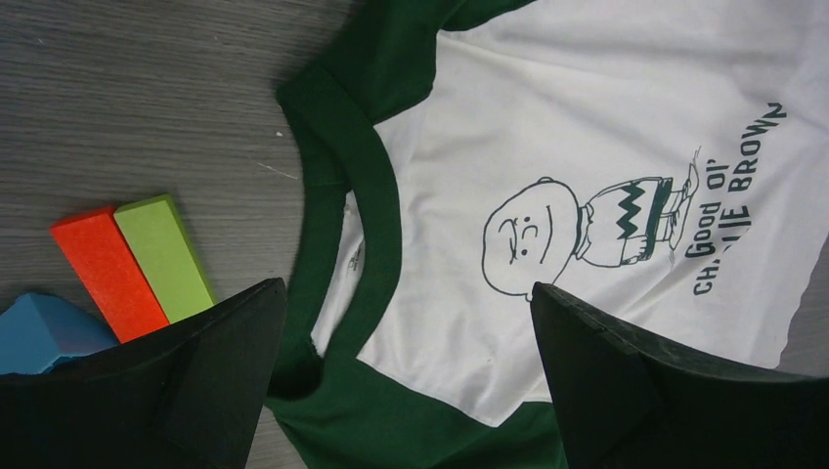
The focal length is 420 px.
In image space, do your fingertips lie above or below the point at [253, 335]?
above
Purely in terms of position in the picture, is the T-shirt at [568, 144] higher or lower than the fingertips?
higher
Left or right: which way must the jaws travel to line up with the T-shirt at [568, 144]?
right
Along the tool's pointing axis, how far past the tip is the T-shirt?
6.4 in
